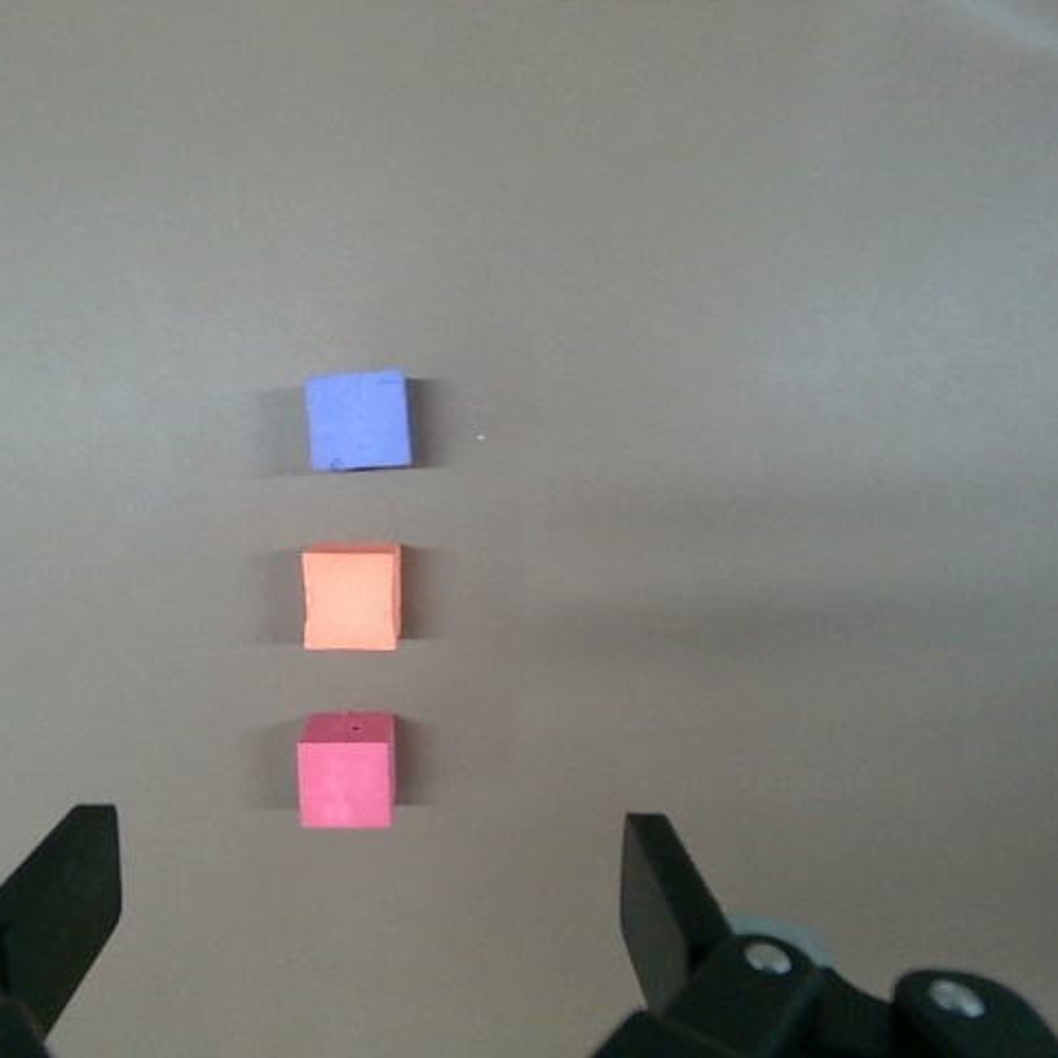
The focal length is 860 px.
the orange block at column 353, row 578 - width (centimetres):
5.9
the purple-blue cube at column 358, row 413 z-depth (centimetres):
53.1
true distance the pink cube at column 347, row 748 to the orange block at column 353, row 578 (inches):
4.5
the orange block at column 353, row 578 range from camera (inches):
21.3
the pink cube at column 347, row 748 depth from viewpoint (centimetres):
55.9
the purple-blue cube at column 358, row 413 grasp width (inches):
2.4
